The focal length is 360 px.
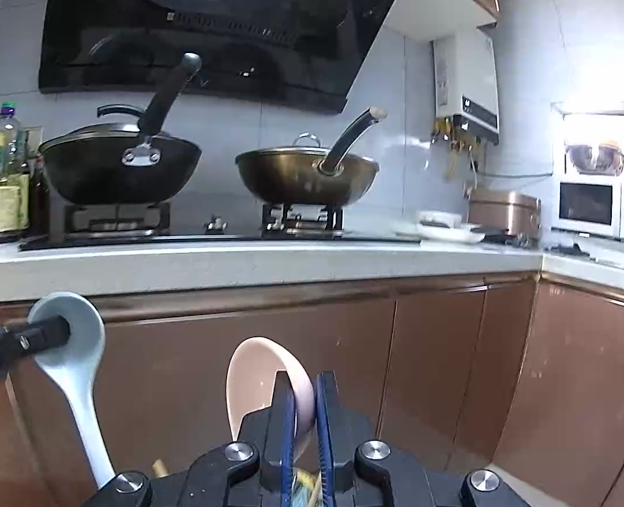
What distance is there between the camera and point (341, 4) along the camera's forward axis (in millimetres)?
763

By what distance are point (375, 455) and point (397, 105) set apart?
139.4cm

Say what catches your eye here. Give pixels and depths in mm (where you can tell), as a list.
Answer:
- holder rise copper-coloured cabinet doors (179, 380): 393 mm
- black wok (119, 173): 499 mm
- pale pink ceramic soup spoon (263, 381)
- bronze wok (307, 179): 695 mm
- white counter (194, 265): 386 mm

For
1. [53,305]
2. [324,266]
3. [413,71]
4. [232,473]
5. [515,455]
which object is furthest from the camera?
[413,71]

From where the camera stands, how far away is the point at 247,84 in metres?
0.90

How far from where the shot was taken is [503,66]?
4.661 feet

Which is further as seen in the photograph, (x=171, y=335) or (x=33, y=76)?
(x=33, y=76)

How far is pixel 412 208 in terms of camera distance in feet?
4.47

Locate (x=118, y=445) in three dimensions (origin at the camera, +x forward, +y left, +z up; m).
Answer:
(0.354, 0.248, -0.238)

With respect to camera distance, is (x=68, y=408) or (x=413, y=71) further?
(x=413, y=71)

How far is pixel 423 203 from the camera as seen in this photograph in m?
1.39

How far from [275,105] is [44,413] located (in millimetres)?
985

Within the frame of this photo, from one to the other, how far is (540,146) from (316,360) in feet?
4.83

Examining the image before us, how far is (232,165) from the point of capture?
97.9cm

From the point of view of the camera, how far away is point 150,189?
56.0cm

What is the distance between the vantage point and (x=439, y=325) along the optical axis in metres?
0.64

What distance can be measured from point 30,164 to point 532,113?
1880 mm

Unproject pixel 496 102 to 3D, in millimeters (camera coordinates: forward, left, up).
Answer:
(1378, -844, 716)
